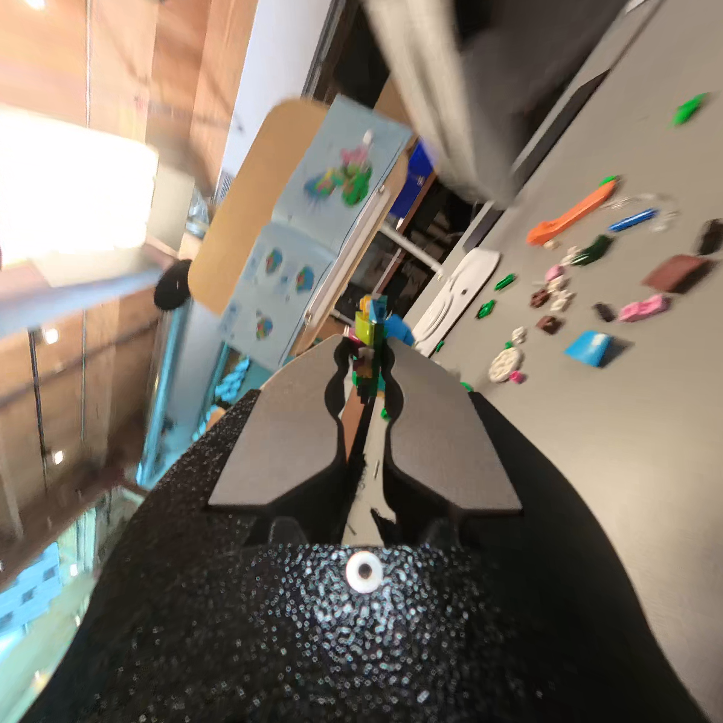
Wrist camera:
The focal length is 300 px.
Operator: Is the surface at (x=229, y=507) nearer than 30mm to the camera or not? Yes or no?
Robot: no
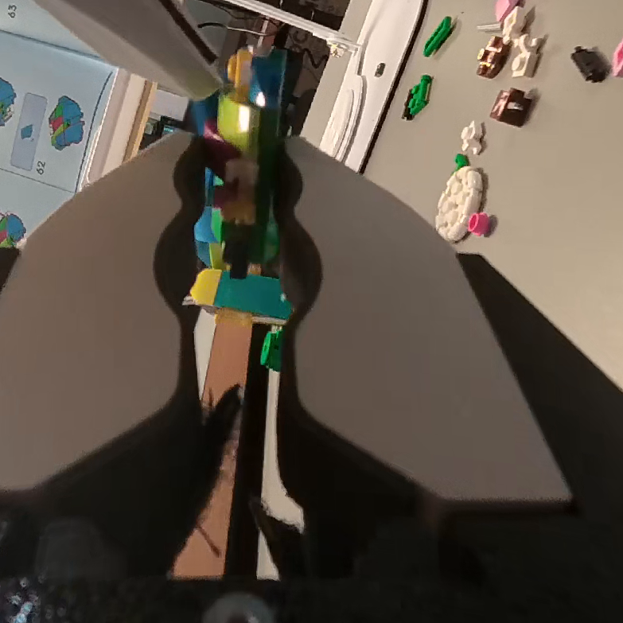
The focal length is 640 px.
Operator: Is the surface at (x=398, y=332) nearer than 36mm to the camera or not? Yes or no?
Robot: no
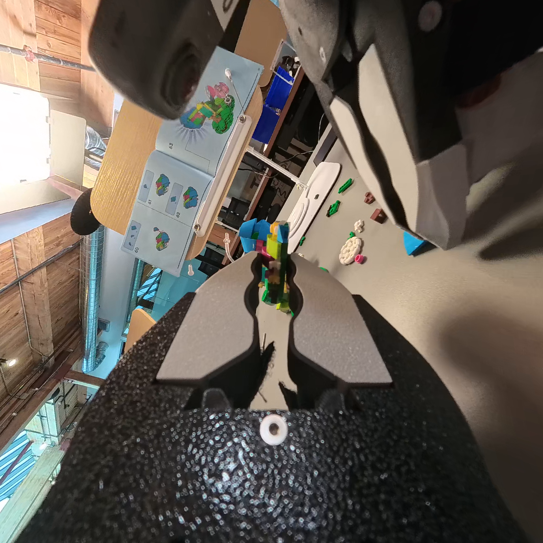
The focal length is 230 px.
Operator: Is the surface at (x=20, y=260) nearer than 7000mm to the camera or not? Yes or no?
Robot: yes
